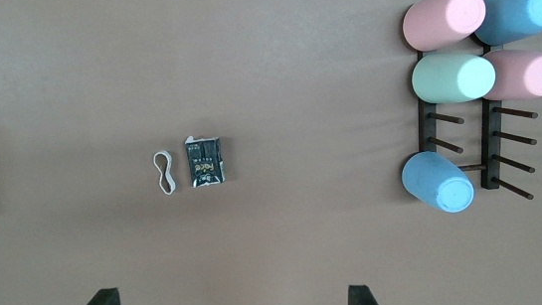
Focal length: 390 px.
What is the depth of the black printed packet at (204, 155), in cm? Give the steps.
Real span ≈ 7.5 cm
Edges: (202, 139), (209, 185)
Apparent span = √((209 − 202)² + (185 − 139)²) = 47 px
Depth = focal length × real span ÷ apparent span = 390 × 7.5 ÷ 47 = 62.2 cm
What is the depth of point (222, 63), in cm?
60.8
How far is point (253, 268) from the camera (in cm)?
68.0
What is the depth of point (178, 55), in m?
0.605
